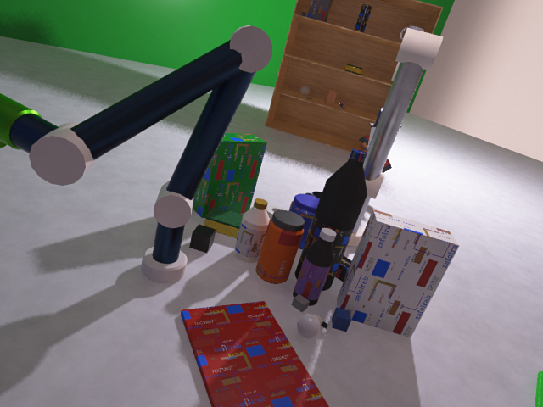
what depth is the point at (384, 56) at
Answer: 2.195 m.
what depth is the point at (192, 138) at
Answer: 0.631 m.
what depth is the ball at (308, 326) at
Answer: 0.659 m.
